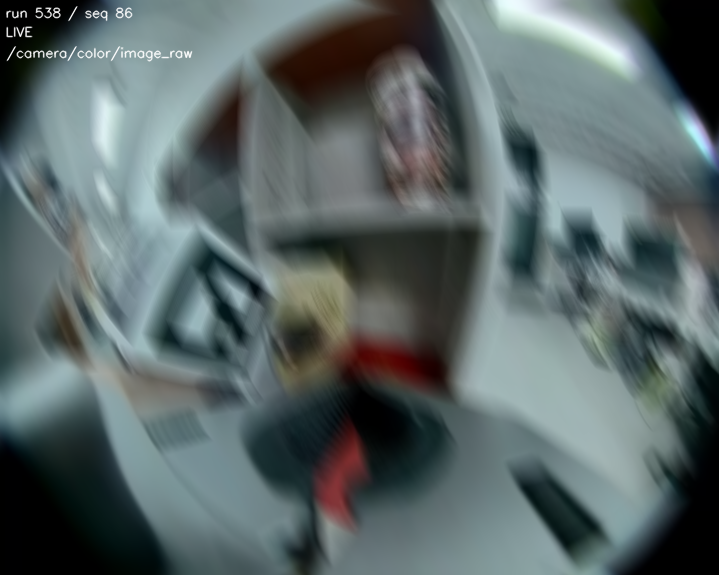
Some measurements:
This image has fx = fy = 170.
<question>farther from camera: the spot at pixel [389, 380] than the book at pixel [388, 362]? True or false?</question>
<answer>false</answer>
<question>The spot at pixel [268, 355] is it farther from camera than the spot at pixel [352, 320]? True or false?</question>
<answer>false</answer>
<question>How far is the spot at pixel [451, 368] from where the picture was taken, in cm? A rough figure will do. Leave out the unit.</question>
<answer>17</answer>
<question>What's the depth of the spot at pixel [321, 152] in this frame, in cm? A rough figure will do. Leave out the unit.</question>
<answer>25</answer>
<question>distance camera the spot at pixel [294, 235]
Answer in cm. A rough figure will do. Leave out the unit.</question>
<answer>25</answer>
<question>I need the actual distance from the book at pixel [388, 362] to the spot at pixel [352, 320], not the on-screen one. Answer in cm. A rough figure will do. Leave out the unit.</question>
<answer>11</answer>
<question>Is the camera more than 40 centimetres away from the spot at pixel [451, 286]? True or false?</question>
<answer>false</answer>
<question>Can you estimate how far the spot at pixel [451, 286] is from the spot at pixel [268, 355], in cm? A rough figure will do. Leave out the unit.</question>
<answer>25</answer>
